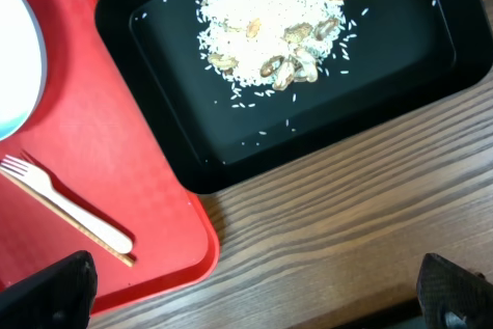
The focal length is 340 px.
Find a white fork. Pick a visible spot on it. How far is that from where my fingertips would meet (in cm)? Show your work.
Where the fingertips would meet: pixel (255, 269), depth ~ 9.5 cm
White fork: pixel (16, 167), depth ~ 35.3 cm
Ahead = object depth - fingertip depth = 35.3 - 9.5 = 25.8 cm
Right of the fingertips ~ -25.4 cm
Down from the fingertips ~ -1.1 cm
Total distance = sqrt(ahead**2 + right**2 + down**2) = sqrt(25.8**2 + (-25.4)**2 + (-1.1)**2) = 36.2 cm
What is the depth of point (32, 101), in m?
0.313
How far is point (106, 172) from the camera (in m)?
0.347
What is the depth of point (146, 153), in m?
0.336
